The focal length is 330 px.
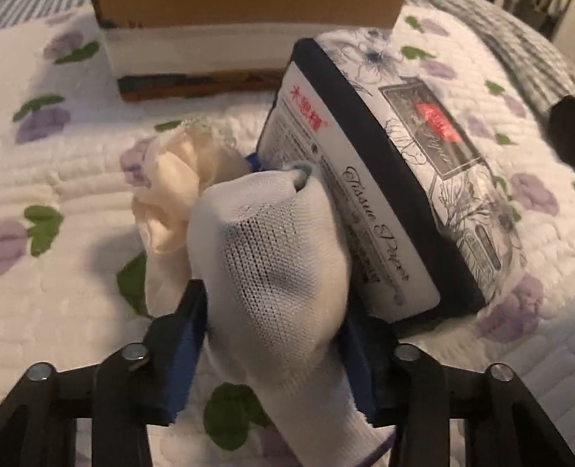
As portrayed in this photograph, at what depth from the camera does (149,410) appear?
6.2 cm

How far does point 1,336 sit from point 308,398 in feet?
0.534

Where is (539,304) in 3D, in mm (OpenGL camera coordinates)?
(132, -40, -133)

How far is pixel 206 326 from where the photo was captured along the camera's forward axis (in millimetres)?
102

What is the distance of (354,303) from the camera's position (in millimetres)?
103

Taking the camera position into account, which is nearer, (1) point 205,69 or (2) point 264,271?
(2) point 264,271

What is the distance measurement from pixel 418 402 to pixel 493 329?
3.98 inches

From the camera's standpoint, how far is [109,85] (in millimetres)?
226

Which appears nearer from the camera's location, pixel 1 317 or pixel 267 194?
pixel 267 194

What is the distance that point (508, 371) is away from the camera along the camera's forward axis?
68mm

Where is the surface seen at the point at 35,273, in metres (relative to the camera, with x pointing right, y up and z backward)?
(-0.143, -0.027, -0.149)

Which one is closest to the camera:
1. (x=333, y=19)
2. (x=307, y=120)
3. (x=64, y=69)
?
(x=307, y=120)

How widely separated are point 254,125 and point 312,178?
134 millimetres

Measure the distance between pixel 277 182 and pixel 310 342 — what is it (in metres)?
0.048

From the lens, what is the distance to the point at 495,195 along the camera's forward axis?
0.088 metres

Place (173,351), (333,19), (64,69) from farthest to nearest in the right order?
(64,69)
(333,19)
(173,351)

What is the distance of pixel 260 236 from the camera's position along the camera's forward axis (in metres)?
0.087

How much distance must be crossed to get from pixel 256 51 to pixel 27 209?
0.192m

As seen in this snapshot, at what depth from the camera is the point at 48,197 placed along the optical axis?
0.174 meters

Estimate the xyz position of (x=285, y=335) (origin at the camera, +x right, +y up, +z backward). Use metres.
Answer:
(0.000, -0.028, -0.086)

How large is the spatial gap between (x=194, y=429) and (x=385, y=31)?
278 mm

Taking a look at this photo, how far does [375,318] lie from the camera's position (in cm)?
9.6
